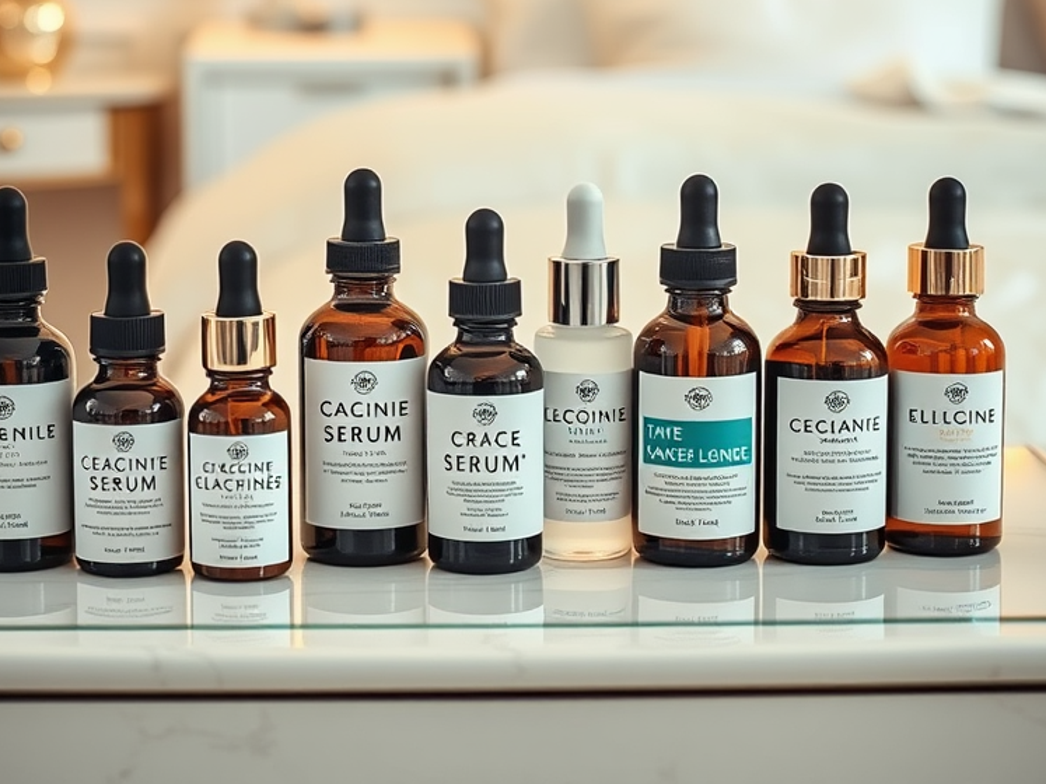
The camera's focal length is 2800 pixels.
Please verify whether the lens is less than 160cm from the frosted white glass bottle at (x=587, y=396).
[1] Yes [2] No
1
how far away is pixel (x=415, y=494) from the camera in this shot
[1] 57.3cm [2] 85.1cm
2
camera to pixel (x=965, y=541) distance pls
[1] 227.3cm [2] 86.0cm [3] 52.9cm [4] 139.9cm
2
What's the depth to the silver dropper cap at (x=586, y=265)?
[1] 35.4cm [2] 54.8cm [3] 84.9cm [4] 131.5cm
3
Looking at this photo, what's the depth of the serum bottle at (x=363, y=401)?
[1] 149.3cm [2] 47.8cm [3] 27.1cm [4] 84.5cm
4
